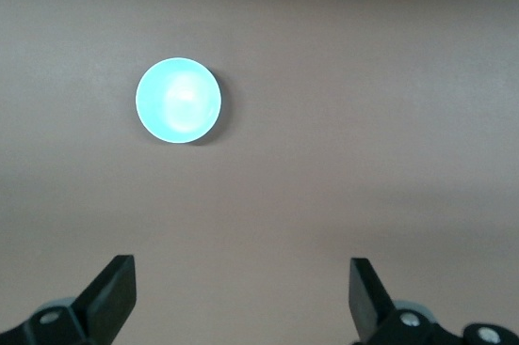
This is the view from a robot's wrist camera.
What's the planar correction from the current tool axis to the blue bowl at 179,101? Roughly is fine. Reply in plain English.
To center the blue bowl at 179,101 on the tool axis, the gripper moves 12cm to the left and 6cm up.
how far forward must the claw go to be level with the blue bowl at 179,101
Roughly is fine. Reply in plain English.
Along where the gripper points, the separation between its tips and the blue bowl at 179,101 is 40cm.
